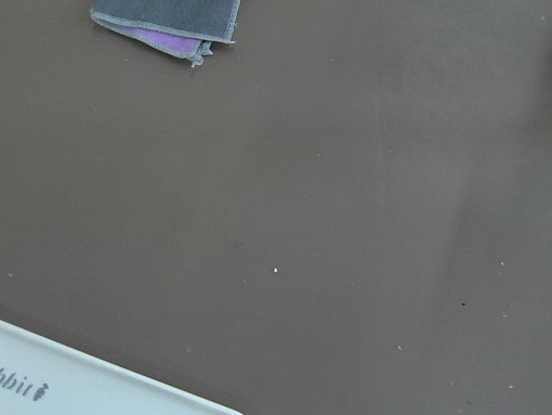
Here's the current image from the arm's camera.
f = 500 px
[request] Distance of the point at (x=425, y=411) from the lens in cm?
[reply] Approximately 37.9 centimetres
[request] Say the depth of the point at (x=386, y=53). Use cm.
[reply] Approximately 42.5 centimetres
[request] camera to the point at (x=47, y=376) distance pls
Use cm.
[reply] Approximately 41.9 centimetres
[request] How far is the point at (x=267, y=185) from me, looking through this camera in cm?
[reply] Approximately 42.2 centimetres
[request] Depth of the point at (x=471, y=372) from the viewer in cm?
[reply] Approximately 37.9 centimetres
[request] What's the depth to the point at (x=392, y=412) in cm?
[reply] Approximately 38.2 centimetres
